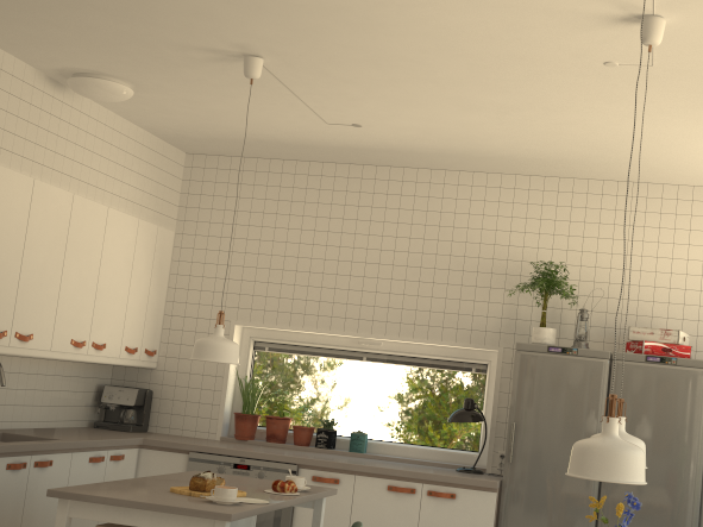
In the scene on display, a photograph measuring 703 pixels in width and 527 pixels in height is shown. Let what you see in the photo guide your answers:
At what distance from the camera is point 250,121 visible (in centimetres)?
643

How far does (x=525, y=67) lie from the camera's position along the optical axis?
4.70 m

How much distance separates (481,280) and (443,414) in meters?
0.94

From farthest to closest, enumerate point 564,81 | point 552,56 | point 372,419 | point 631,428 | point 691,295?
point 372,419 > point 691,295 > point 631,428 > point 564,81 > point 552,56

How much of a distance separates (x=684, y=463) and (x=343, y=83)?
289 centimetres

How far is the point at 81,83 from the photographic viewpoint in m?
5.78

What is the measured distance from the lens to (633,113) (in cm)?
520

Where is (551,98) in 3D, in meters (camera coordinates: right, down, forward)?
(0.98, -0.81, 5.12)

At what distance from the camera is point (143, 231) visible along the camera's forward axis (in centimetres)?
711

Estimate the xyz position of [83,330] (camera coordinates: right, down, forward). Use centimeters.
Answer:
(-160, 40, 650)

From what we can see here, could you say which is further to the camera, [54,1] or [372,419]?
[372,419]

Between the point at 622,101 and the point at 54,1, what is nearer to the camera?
the point at 54,1

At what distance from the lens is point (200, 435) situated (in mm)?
7301

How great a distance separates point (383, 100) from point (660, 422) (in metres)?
2.44

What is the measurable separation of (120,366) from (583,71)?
4.21m

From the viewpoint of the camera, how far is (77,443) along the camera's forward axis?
604cm

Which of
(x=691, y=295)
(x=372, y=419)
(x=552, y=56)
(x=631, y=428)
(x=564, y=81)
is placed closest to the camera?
(x=552, y=56)

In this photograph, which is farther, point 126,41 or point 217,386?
point 217,386

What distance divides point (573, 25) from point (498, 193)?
2.90 metres

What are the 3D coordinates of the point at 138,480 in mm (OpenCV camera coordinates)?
(-983, 1006, 5001)

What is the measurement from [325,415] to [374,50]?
322cm

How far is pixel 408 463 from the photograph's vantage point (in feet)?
22.6

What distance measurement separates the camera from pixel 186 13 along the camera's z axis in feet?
15.1
